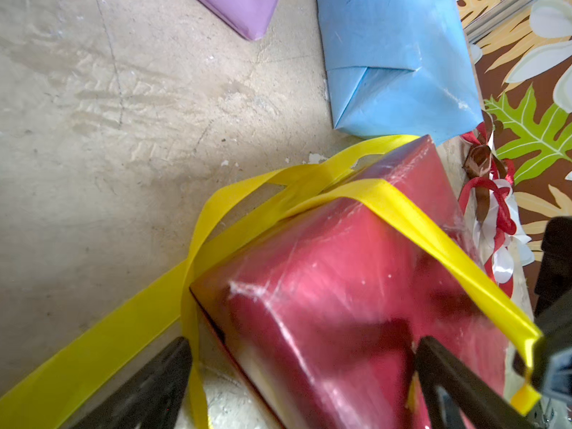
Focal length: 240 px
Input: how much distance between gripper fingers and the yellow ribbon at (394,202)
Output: ~64 mm
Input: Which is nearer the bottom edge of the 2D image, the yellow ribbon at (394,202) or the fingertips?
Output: the fingertips
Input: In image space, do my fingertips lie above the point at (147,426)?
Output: yes
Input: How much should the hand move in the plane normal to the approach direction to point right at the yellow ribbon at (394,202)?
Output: right 33 mm, up 50 mm
